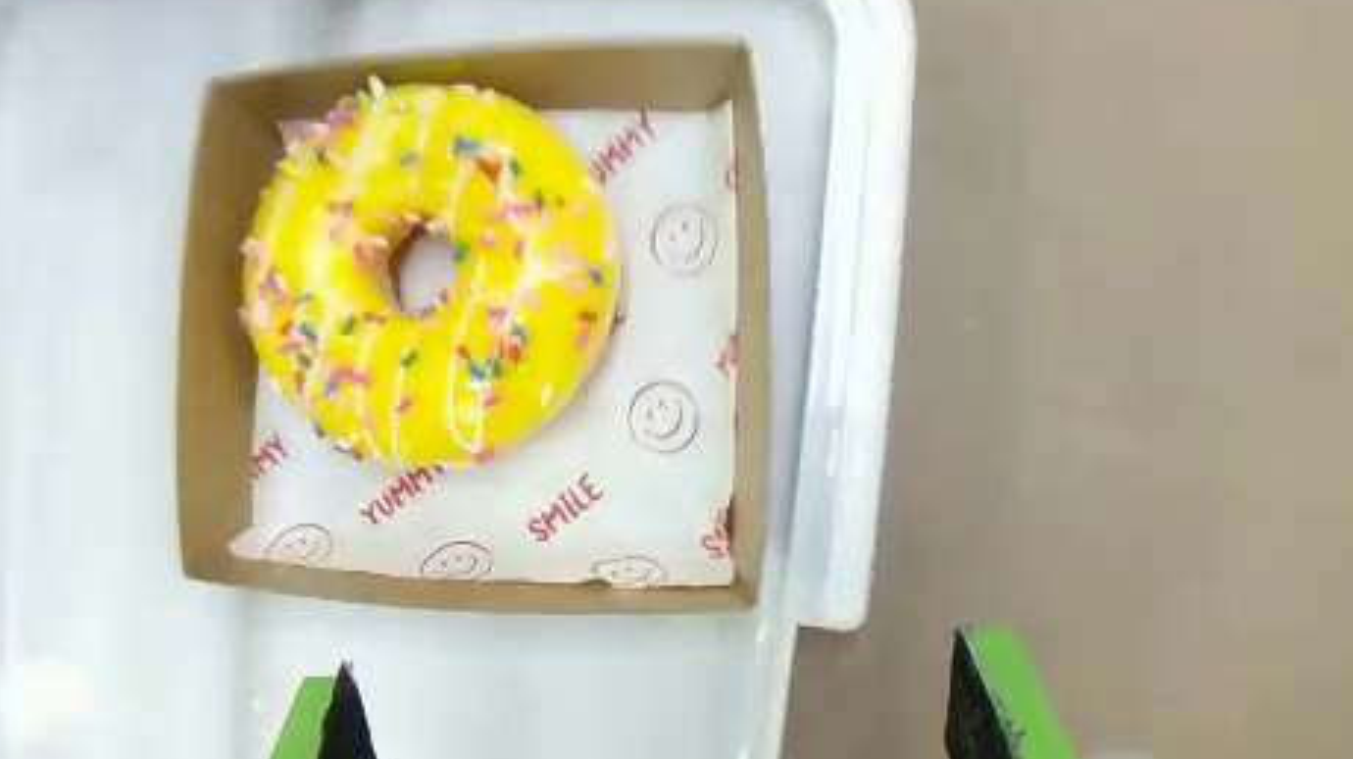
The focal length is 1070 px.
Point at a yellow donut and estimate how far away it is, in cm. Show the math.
Pixel: (454, 380)
Endpoints: (419, 461), (443, 89)
Apparent span = sqrt((443 - 419)^2 + (461 - 89)^2) = 373 px
True span: about 8.9 cm
Distance from the camera = focal length * true span / apparent span = 1070 * 8.9 / 373 = 25.5 cm
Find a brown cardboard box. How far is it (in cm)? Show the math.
Pixel: (672, 72)
Endpoints: (473, 54), (473, 610)
Apparent span = 610 - 54 = 556 px
True span: about 13.3 cm
Distance from the camera = focal length * true span / apparent span = 1070 * 13.3 / 556 = 25.6 cm
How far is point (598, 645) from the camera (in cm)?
25.7
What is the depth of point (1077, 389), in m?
0.251
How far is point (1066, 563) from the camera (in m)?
0.248
